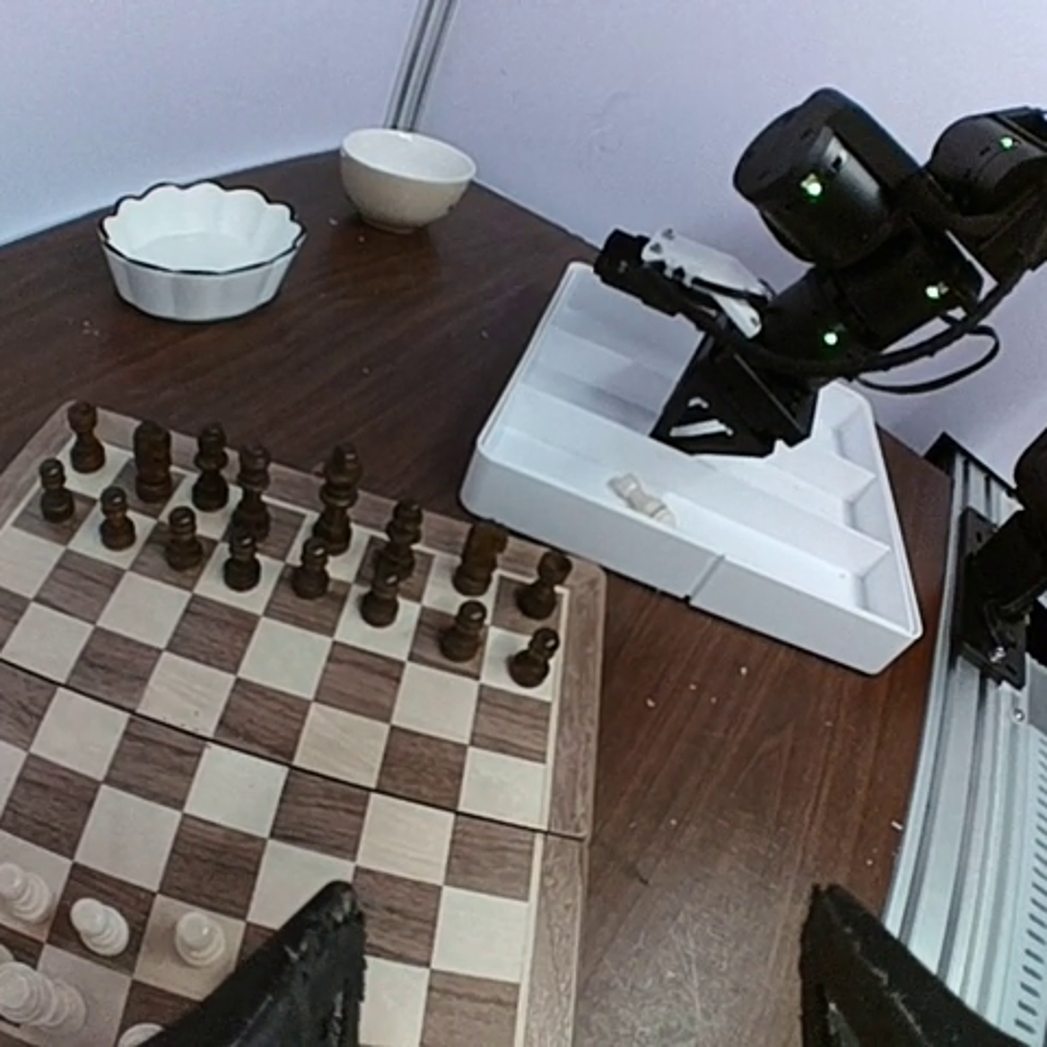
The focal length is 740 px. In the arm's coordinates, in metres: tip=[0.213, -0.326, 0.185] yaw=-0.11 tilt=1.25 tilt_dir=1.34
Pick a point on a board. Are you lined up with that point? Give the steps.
Board: pixel (260, 670)
Where the gripper would land if lowered vertically: (425, 1038)
Offset right in the picture ≈ -0.079 m
Offset up in the picture ≈ 0.120 m
Picture right, in the arm's axes = (cos(yaw), sin(yaw)) = (cos(-0.11), sin(-0.11)) = (0.994, -0.110)
Picture up, in the arm's axes = (-sin(yaw), cos(yaw)) = (0.110, 0.994)
Move = offset right × picture right + offset up × picture up = -0.079 × (0.994, -0.110) + 0.120 × (0.110, 0.994) = (-0.065, 0.128) m
Goal = tip + move = (0.213, -0.326) + (-0.065, 0.128) = (0.148, -0.198) m
Length of the move = √((-0.065)² + 0.128²) = 0.144 m
Lined up (within 0.02 m)? 0.144 ≥ 0.02, so no
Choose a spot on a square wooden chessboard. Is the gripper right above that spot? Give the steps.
Square wooden chessboard: pixel (162, 740)
Where the gripper would land if lowered vertically: (425, 1038)
Offset right in the picture ≈ -0.106 m
Offset up in the picture ≈ 0.081 m
Picture right, in the arm's axes = (cos(yaw), sin(yaw)) = (cos(-0.11), sin(-0.11)) = (0.994, -0.110)
Picture up, in the arm's axes = (-sin(yaw), cos(yaw)) = (0.110, 0.994)
Move = offset right × picture right + offset up × picture up = -0.106 × (0.994, -0.110) + 0.081 × (0.110, 0.994) = (-0.096, 0.092) m
Goal = tip + move = (0.213, -0.326) + (-0.096, 0.092) = (0.117, -0.234) m
Length of the move = √((-0.096)² + 0.092²) = 0.133 m
Lined up (within 0.02 m)? 0.133 ≥ 0.02, so no
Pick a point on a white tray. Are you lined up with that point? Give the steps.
White tray: pixel (784, 544)
Where the gripper would land if lowered vertically: (425, 1038)
Offset right in the picture ≈ 0.193 m
Offset up in the picture ≈ 0.303 m
Picture right, in the arm's axes = (cos(yaw), sin(yaw)) = (cos(-0.11), sin(-0.11)) = (0.994, -0.110)
Picture up, in the arm's axes = (-sin(yaw), cos(yaw)) = (0.110, 0.994)
Move = offset right × picture right + offset up × picture up = 0.193 × (0.994, -0.110) + 0.303 × (0.110, 0.994) = (0.225, 0.280) m
Goal = tip + move = (0.213, -0.326) + (0.225, 0.280) = (0.438, -0.046) m
Length of the move = √(0.225² + 0.280²) = 0.359 m
Lined up (within 0.02 m)? 0.359 ≥ 0.02, so no
